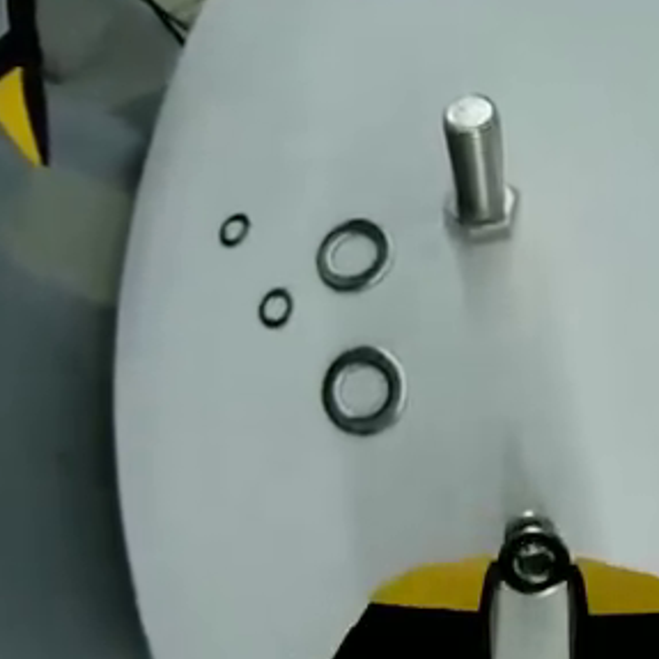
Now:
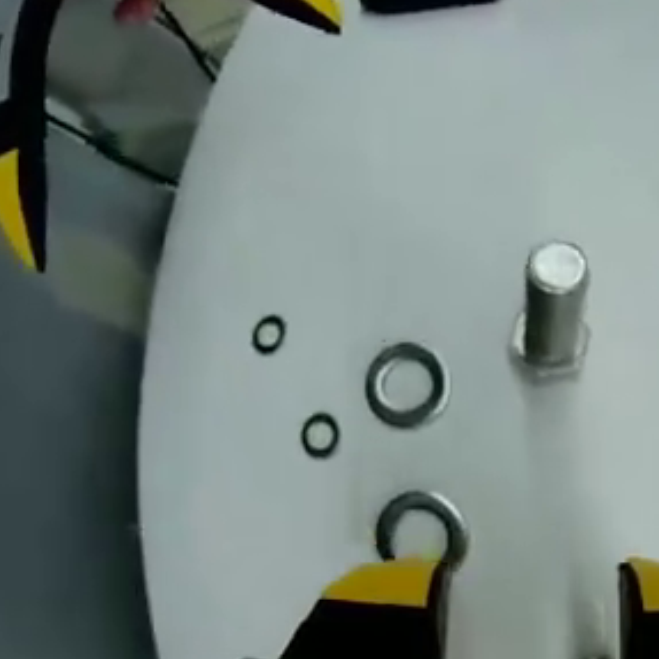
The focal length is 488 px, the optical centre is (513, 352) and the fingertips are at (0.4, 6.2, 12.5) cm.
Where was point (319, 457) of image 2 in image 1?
[274, 327]
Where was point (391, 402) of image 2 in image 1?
[339, 271]
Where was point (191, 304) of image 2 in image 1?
[165, 220]
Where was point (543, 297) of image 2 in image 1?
[459, 144]
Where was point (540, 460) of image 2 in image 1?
[475, 310]
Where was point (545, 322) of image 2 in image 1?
[469, 176]
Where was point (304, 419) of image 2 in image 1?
[262, 295]
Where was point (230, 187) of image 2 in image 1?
[200, 119]
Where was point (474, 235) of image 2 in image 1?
[415, 130]
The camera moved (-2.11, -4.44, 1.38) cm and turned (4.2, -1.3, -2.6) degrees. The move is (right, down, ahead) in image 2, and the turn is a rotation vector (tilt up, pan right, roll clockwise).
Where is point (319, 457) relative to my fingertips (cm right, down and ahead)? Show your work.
Match in image 1: (274, 327)
Lens distortion: too large to triangulate
Estimated depth ≈ 18.7 cm
Right of the camera ≈ -8.0 cm
Down from the camera ≈ 4.3 cm
From the fingertips = (right, down, depth) - fingertips = (-8.0, 4.3, 18.7) - (0.4, 6.2, 12.5) = (-8.4, -1.9, 6.2) cm
Is that point where the fingertips would close? no
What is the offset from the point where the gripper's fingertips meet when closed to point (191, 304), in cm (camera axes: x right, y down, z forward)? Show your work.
Match in image 1: (165, 220)
Lens distortion: too large to triangulate
Estimated depth ≈ 21.4 cm
Right of the camera ≈ -16.8 cm
Down from the camera ≈ -2.5 cm
From the fingertips = (right, down, depth) - fingertips = (-16.8, -2.5, 21.4) - (0.4, 6.2, 12.5) = (-17.2, -8.7, 8.9) cm
Is that point where the fingertips would close? no
